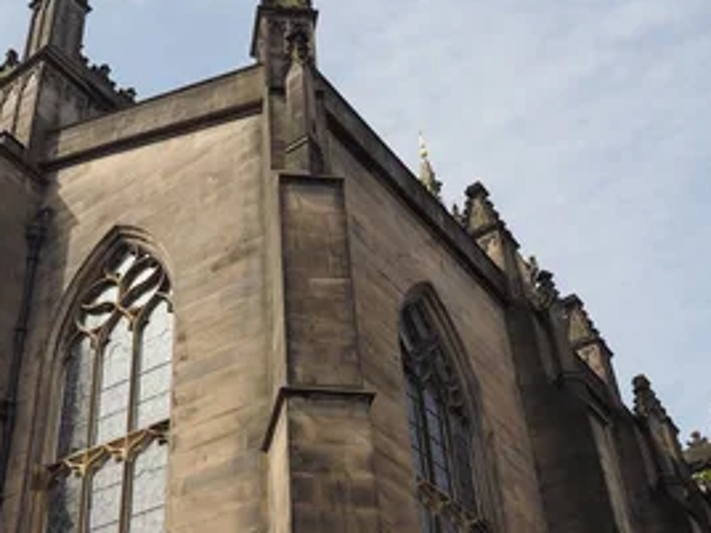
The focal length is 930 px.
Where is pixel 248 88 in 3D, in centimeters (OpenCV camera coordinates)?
(-132, -213, 1143)

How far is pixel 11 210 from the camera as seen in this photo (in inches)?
461

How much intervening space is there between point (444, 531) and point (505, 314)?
5.37 m

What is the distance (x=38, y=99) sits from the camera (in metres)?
13.4

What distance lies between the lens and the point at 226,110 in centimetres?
1134

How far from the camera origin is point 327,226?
9.26m

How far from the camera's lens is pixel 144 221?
36.3ft

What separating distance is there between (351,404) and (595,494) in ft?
18.5

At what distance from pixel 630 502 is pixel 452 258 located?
5.21 m

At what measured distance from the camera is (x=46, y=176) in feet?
41.1

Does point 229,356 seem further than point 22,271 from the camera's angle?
No

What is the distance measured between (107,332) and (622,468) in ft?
31.1

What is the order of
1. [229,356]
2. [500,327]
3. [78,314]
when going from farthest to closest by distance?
[500,327] → [78,314] → [229,356]

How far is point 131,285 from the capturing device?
35.6ft

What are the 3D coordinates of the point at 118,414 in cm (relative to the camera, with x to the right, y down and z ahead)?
(-257, 160, 978)

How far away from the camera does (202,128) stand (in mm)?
11520

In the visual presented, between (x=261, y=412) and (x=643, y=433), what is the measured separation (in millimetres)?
10011

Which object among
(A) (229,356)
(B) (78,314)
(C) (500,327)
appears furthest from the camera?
(C) (500,327)

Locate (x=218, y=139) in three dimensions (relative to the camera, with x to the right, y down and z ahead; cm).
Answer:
(-165, -152, 1125)

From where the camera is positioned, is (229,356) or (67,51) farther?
(67,51)

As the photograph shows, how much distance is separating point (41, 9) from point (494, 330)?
351 inches

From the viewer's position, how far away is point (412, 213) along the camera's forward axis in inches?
513

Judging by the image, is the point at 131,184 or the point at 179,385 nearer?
the point at 179,385
